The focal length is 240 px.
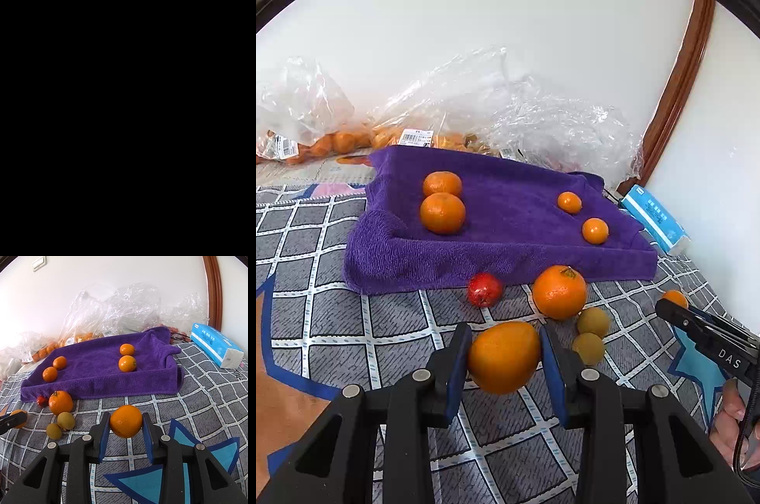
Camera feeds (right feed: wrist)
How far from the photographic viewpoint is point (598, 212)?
37.3 centimetres

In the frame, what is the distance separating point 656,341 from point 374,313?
0.839ft

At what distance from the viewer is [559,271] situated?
176mm

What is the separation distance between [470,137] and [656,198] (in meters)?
0.584

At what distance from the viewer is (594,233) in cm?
28.5

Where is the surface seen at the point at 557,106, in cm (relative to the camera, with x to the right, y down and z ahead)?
(8.4, -24.9, 34.5)

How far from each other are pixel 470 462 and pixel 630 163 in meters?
0.639

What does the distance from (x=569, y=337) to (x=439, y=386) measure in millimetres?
127

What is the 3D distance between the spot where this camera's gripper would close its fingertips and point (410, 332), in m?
0.057

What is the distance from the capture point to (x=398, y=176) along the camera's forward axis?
0.220m

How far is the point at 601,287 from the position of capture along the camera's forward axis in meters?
0.240

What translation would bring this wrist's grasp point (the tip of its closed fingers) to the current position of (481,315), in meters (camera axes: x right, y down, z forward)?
(-0.017, 0.000, 0.033)

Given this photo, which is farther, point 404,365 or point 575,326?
point 575,326

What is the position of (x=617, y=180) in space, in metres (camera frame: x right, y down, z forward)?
(0.297, -0.199, 0.581)

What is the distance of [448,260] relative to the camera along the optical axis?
0.499ft

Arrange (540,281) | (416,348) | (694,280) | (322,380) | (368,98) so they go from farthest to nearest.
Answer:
(694,280), (368,98), (540,281), (416,348), (322,380)

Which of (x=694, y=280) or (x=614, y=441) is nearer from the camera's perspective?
(x=614, y=441)

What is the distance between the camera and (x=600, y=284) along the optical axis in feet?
0.799

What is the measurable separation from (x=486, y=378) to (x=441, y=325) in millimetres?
58

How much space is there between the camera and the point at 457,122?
0.361 m

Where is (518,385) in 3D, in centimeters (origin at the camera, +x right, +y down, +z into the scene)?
(0.5, 6.0, 9.6)

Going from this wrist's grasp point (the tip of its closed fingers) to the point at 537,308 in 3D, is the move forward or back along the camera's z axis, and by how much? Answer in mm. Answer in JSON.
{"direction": "forward", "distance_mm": 51}

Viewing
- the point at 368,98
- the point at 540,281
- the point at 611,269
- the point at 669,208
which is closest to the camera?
the point at 540,281

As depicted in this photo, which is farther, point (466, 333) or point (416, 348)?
point (416, 348)

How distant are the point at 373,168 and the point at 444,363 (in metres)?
0.296

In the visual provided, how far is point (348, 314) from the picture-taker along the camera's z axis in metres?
0.119

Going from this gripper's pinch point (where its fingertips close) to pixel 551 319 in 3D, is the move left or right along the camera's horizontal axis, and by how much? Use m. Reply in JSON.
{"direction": "right", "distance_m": 0.037}
